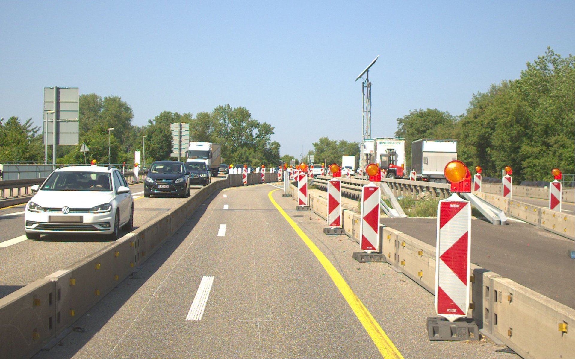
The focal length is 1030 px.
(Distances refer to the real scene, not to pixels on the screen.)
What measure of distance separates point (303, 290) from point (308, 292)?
0.53 ft

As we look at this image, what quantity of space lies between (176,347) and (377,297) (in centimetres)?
375

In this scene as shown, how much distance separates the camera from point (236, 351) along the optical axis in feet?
27.2

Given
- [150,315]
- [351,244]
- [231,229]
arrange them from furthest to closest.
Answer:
[231,229]
[351,244]
[150,315]

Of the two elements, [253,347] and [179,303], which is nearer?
[253,347]

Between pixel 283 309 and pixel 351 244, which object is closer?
pixel 283 309

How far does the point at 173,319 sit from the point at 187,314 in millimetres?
321

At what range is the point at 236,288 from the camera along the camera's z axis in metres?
12.4

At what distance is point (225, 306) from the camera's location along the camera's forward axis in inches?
428

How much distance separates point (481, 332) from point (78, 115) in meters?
63.2

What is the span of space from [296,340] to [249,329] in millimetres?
674

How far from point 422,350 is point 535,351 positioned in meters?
0.96

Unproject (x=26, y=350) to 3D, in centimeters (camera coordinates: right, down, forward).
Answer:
(-188, 126, 744)

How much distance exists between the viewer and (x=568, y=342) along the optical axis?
6.91 metres

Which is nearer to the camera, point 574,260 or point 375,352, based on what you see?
point 375,352

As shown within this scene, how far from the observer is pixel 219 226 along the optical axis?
966 inches

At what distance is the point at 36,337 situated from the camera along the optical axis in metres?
7.74

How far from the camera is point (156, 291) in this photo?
39.8 ft

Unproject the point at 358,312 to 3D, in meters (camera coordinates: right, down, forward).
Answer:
(0.75, 1.38, 10.44)

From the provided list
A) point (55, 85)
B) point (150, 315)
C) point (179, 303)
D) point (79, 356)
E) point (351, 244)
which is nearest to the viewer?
point (79, 356)

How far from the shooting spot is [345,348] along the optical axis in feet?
27.7

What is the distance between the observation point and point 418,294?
39.4 feet

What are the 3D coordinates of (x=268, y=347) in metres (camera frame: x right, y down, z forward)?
(-0.14, 1.42, 8.53)
